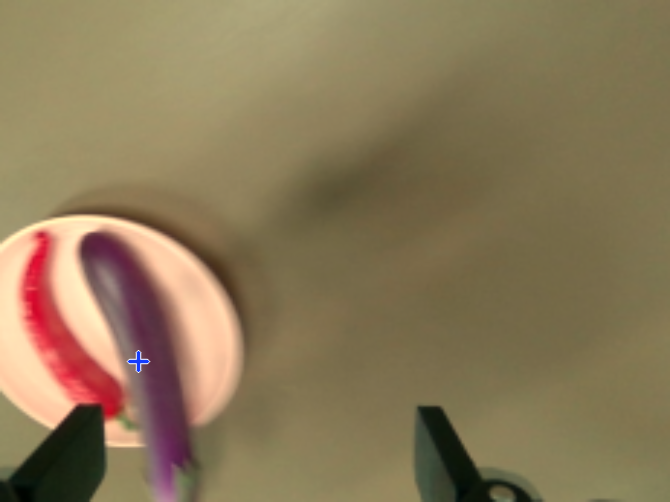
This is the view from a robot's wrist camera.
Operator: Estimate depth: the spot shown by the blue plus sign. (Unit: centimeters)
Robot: 37
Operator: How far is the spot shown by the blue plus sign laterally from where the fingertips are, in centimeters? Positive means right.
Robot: -10
